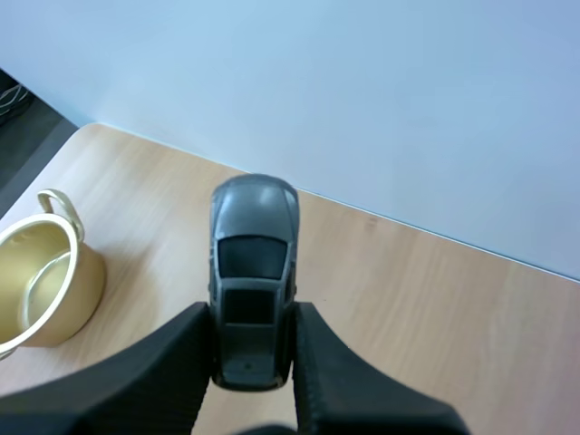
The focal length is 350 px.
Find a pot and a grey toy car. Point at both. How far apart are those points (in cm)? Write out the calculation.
Pot: pixel (36, 281), depth ≈ 45.5 cm
Grey toy car: pixel (253, 272), depth ≈ 9.8 cm
Offset in the image plane ≈ 33.0 cm
Depth offset = 45.5 − 9.8 = 35.7 cm
Straight-line distance = √(offset in the image plane² + depth offset²) = √(33.0² + 35.7²) = 48.6 cm
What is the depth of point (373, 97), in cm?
21.3
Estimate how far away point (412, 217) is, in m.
0.336
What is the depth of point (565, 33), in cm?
13.4
